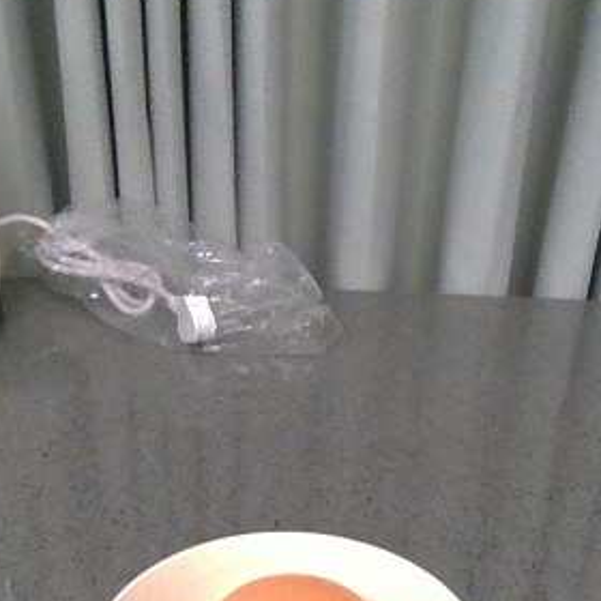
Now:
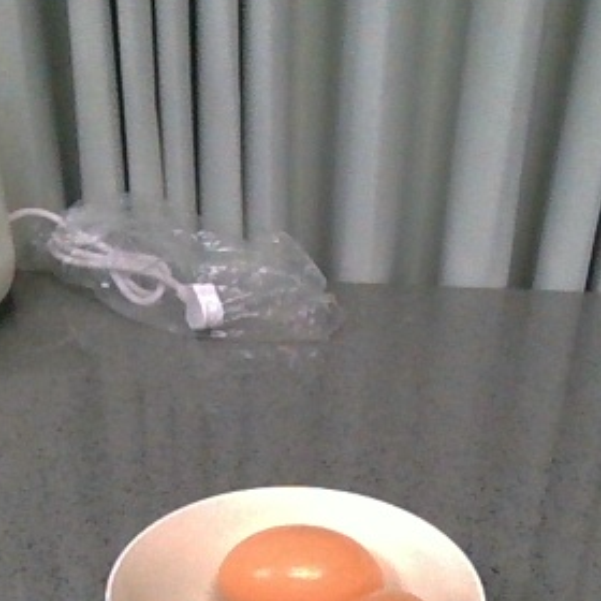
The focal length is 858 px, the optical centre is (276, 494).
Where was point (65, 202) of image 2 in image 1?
[53, 208]
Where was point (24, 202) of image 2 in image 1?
[11, 208]
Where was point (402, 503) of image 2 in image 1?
[400, 539]
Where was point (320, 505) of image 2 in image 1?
[315, 552]
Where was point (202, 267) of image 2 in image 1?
[194, 278]
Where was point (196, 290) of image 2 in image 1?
[188, 302]
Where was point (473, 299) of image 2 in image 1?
[472, 308]
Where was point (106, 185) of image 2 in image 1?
[96, 191]
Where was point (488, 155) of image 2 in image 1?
[488, 160]
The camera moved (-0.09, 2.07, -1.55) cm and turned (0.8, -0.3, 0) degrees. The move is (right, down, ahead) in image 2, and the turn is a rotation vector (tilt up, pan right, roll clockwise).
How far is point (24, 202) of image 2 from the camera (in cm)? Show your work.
Same point in image 1: (11, 208)
Lens distortion: small
Without the rotation = (11, 208) rotated by (-0.8, 0.3, 0) degrees = (17, 222)
Shift in y = 222 - 202 = 20 px
Pixels from centre = 222 - 494 = -272 px
Depth = (focal length * move down - pixels from centre * move ahead) / shift = (858 * 2.07 - (-272) * (-1.55)) / 20 = (1776.06 - 421.6) / 20 = 1354.46 / 20 = 67.7 cm
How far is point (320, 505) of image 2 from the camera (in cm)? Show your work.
Same point in image 1: (315, 552)
Lens distortion: small
Without the rotation = (315, 552) rotated by (-0.8, 0.3, 0) degrees = (320, 564)
Shift in y = 564 - 505 = 59 px
Pixels from centre = 564 - 494 = 70 px
Depth = (focal length * move down - pixels from centre * move ahead) / shift = (858 * 2.07 - 70 * (-1.55)) / 59 = (1776.06 - (-108.5)) / 59 = 1884.56 / 59 = 31.9 cm
